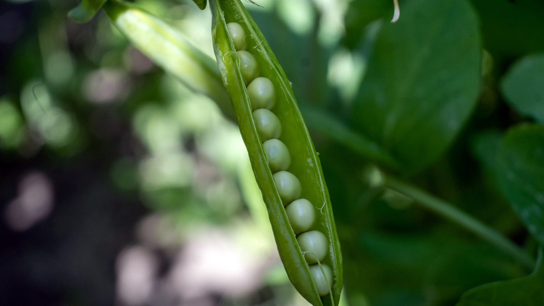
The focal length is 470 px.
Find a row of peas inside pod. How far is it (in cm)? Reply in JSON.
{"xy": [281, 164], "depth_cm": 12.1}
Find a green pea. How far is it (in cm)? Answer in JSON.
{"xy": [287, 186], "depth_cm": 11.9}
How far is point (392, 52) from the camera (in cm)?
16.4
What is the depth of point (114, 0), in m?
0.132
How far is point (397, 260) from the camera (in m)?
0.178
